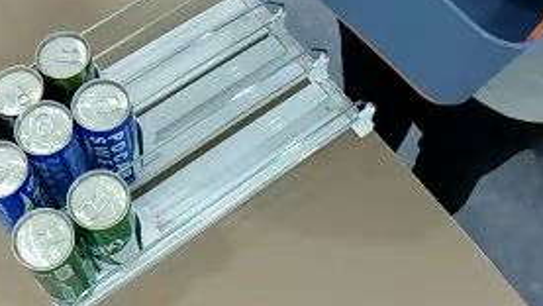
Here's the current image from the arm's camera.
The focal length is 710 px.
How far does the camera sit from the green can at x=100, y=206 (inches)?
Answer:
21.9 in
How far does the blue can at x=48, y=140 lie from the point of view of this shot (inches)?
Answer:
22.6 in
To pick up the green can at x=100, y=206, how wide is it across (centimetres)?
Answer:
4.6 cm
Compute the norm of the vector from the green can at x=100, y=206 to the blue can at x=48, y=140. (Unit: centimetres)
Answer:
7.7 cm
